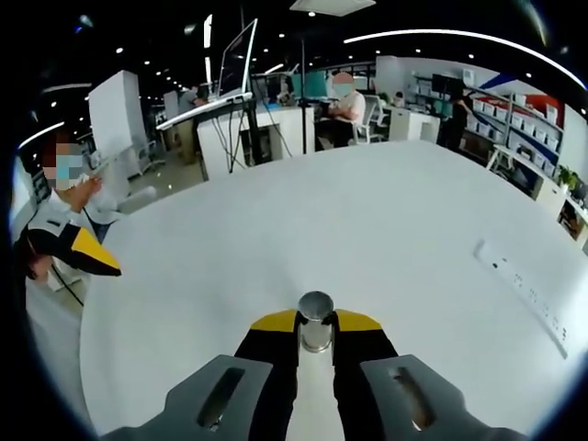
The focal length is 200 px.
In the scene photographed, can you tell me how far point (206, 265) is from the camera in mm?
206

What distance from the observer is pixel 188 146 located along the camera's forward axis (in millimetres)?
2691

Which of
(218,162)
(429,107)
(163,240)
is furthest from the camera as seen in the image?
(429,107)

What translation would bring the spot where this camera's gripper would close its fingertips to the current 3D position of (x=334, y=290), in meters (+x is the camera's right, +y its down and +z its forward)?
(0.024, 0.003, 0.054)

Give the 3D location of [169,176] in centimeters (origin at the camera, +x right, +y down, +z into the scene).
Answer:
(-219.8, -76.4, 252.2)

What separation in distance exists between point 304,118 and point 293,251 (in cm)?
165.0

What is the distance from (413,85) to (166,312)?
4983 millimetres

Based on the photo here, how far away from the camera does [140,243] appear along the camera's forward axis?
23.6cm

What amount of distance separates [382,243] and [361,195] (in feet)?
0.385

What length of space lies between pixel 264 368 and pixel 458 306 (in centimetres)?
20.2

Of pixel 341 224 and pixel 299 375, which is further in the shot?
pixel 341 224

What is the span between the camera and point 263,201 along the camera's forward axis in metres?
0.312

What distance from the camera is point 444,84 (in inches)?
84.57

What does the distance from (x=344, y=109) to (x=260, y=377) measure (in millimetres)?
2353

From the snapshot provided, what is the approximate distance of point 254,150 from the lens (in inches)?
28.11

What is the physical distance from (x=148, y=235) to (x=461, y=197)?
607 mm

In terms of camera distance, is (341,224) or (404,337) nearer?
(404,337)

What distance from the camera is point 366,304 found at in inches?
6.49

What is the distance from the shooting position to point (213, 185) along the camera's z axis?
37.7cm

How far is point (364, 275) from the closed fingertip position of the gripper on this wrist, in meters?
0.088

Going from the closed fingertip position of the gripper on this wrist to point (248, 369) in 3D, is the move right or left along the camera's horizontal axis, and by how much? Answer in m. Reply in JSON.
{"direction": "left", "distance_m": 0.023}

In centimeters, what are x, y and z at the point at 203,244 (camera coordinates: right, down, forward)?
(-13.7, 2.8, 23.5)

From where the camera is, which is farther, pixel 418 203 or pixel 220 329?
pixel 418 203

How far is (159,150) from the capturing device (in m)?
3.073

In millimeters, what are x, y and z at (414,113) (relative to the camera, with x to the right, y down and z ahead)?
(1796, -1821, 2456)

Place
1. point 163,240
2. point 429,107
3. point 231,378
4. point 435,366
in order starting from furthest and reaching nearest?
point 429,107
point 163,240
point 435,366
point 231,378

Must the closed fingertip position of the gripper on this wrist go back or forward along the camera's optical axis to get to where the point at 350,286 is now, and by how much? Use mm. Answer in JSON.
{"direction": "forward", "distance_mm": 56}
